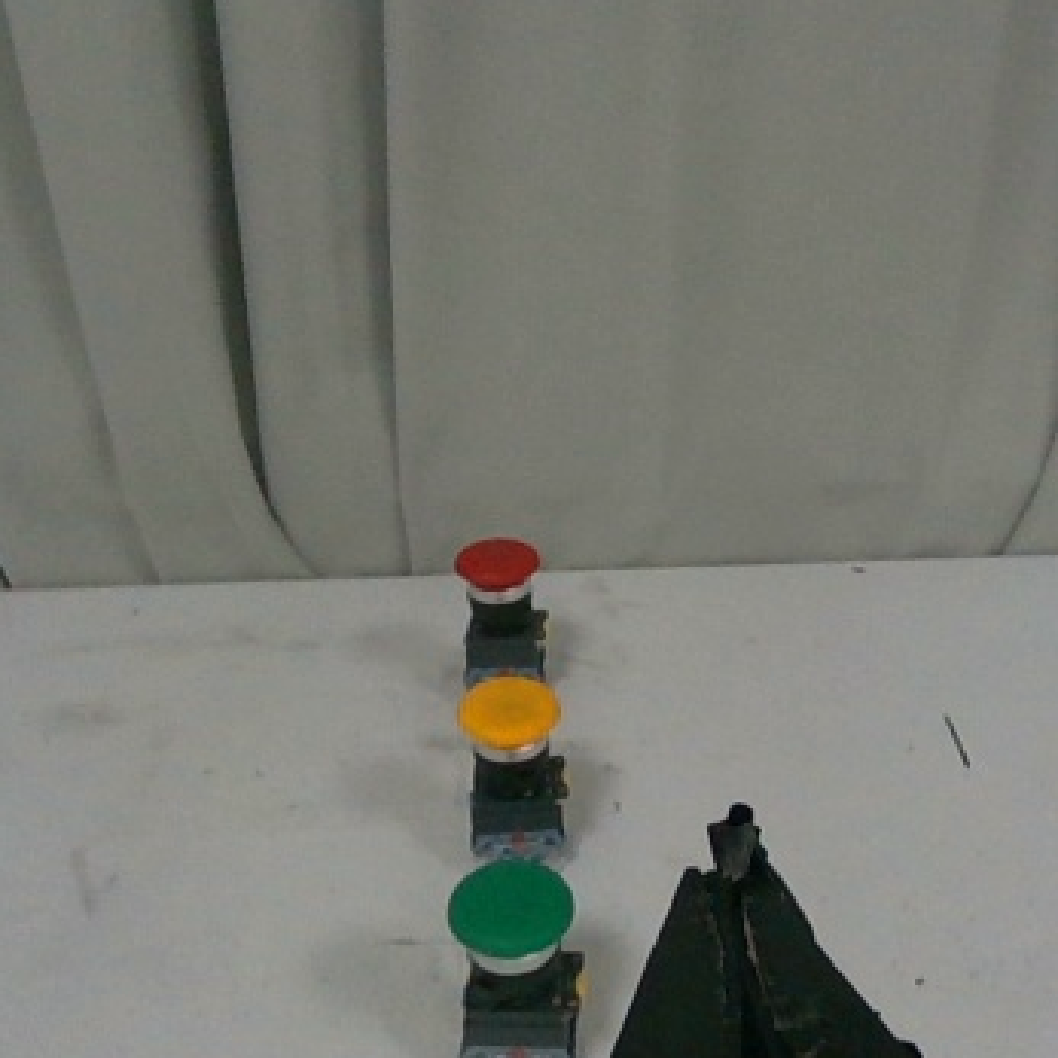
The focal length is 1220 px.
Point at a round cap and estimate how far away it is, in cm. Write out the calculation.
Position in the image: (507, 907)
Edge pixels: (449, 910), (571, 910)
Size in pixels = 571 − 449 = 122 px
Real size ≈ 3.7 cm
Distance from the camera = focal length × real size / size in pixels = 1220 × 3.7 / 122 = 37.0 cm
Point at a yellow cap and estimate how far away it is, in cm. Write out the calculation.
Position in the image: (507, 711)
Edge pixels: (458, 711), (559, 711)
Size in pixels = 559 − 458 = 101 px
Real size ≈ 3.8 cm
Distance from the camera = focal length × real size / size in pixels = 1220 × 3.8 / 101 = 45.9 cm
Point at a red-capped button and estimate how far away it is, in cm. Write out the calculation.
Position in the image: (495, 565)
Edge pixels: (455, 564), (538, 564)
Size in pixels = 538 − 455 = 83 px
Real size ≈ 3.7 cm
Distance from the camera = focal length × real size / size in pixels = 1220 × 3.7 / 83 = 54.4 cm
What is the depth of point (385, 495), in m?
0.653
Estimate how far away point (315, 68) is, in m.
0.513
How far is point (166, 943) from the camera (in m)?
0.465
